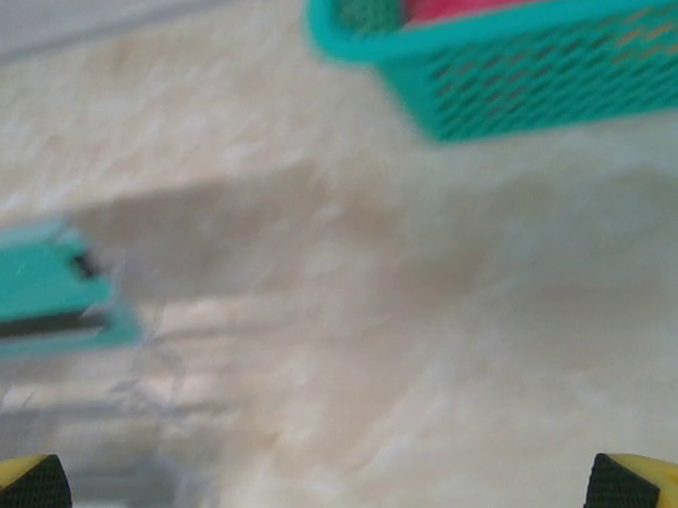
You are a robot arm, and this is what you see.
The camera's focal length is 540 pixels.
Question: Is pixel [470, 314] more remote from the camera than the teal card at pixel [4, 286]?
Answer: yes

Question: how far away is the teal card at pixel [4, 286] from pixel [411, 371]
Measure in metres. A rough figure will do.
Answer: My estimate is 0.18 metres.

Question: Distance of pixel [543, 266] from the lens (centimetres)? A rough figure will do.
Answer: Pixel [543, 266] sits about 26 centimetres away.

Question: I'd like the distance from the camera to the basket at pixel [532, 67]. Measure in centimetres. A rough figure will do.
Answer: Roughly 24 centimetres.

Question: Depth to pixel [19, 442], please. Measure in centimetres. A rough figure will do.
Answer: 30 centimetres.

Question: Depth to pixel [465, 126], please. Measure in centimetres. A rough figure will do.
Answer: Maybe 29 centimetres.

